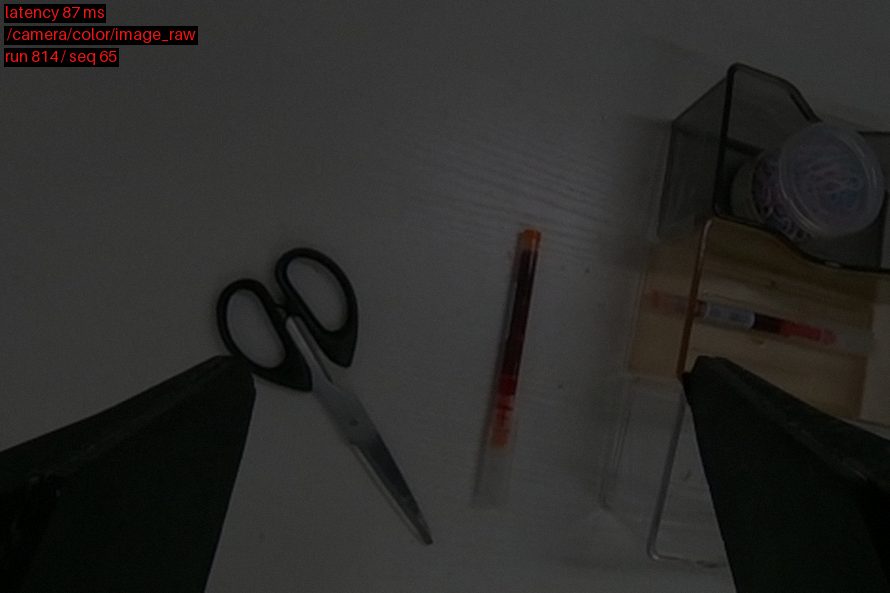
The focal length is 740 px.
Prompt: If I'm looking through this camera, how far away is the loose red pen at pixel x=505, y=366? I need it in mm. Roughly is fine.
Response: 373 millimeters.

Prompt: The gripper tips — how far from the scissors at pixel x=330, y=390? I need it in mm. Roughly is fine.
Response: 218 millimeters.

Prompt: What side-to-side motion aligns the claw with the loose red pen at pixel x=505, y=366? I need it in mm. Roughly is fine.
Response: Right: 10 millimeters.

